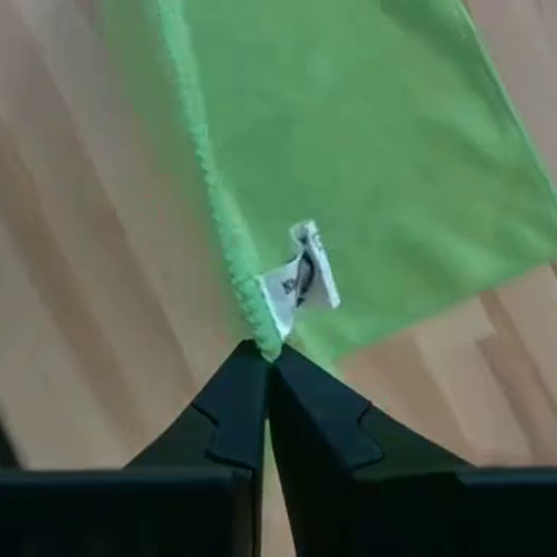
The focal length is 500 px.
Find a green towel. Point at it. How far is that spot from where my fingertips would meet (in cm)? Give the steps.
Where the fingertips would meet: pixel (277, 362), depth ≈ 10.9 cm
Green towel: pixel (327, 109), depth ≈ 30.2 cm
Forward = object depth - fingertip depth = 30.2 - 10.9 = 19.3 cm
Right of the fingertips ≈ 4.9 cm
Down from the fingertips ≈ -12.0 cm
Straight-line distance = √(forward² + right² + down²) = √(19.3² + 4.9² + (-12.0)²) = 23.2 cm
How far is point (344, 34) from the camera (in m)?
0.30
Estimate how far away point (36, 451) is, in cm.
34.4
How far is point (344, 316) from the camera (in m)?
0.31
